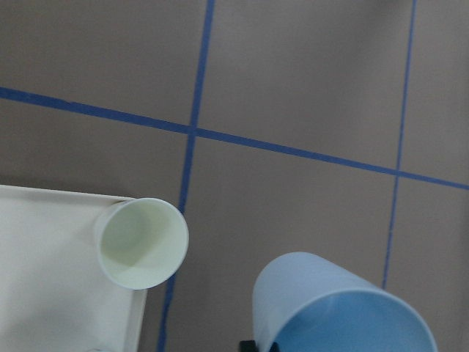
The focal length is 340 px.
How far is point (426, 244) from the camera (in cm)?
66.1
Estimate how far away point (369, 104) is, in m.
0.60
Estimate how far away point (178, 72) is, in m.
0.42
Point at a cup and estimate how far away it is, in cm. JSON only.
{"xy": [141, 234], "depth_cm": 37.5}
